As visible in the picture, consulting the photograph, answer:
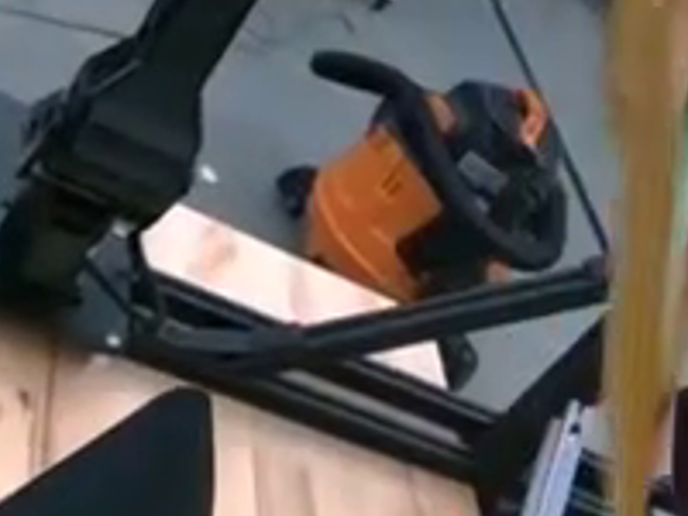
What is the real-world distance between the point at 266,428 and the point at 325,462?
47 millimetres

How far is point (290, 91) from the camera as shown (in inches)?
124.63

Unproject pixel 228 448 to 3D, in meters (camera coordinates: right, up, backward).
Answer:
(-0.072, -0.119, -0.700)

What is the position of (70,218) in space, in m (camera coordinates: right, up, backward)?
(-0.156, 0.023, -0.636)

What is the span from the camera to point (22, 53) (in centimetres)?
252.6

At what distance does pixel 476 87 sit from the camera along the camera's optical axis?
236.2cm

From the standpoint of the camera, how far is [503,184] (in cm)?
227.6

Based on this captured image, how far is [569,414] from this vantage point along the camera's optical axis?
0.781 m

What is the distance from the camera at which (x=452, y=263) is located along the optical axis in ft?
7.543

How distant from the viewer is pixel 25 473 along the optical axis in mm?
592

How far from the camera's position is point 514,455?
0.810 m

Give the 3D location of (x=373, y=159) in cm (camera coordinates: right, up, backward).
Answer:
(6.2, 20.9, -237.6)

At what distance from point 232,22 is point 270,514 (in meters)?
0.298

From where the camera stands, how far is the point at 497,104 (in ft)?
7.631
